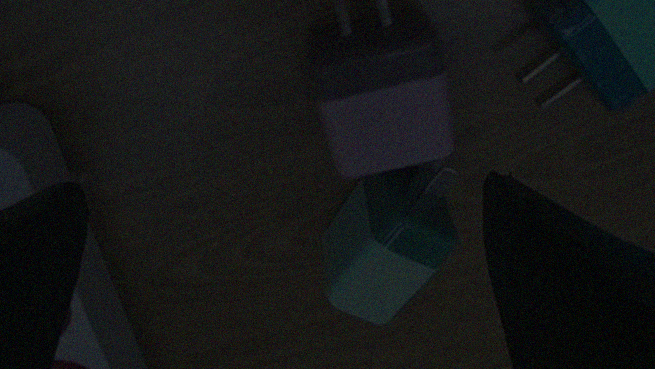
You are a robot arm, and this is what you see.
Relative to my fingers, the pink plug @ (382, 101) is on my right.
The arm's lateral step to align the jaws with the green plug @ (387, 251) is 0.031 m to the right.
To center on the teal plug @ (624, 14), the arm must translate right.
